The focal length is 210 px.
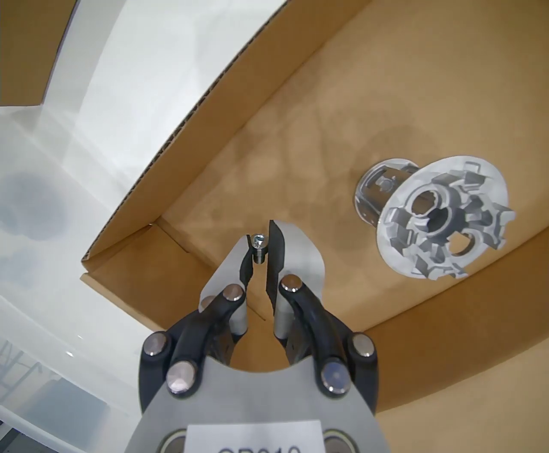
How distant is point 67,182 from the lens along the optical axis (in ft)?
0.51

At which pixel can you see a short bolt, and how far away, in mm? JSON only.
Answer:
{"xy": [258, 246], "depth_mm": 118}

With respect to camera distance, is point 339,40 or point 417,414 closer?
point 339,40

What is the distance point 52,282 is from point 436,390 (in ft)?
1.17

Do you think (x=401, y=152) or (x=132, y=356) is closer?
(x=401, y=152)

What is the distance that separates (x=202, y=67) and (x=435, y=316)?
250 mm

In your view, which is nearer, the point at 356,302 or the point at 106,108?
the point at 106,108

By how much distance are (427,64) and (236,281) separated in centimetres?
16.5

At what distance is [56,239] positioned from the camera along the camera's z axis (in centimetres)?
18.1

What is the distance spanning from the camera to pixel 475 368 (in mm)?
122

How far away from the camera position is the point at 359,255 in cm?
16.9

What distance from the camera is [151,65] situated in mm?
121

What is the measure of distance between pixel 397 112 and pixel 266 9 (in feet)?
0.32

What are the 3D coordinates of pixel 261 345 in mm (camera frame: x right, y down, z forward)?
(-6, 106, 177)

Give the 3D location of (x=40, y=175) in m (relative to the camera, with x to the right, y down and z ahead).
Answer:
(-0.184, -0.039, 0.155)

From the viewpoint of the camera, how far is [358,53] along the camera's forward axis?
115mm

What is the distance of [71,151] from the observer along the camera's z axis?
5.71 inches

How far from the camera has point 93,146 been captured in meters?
0.14
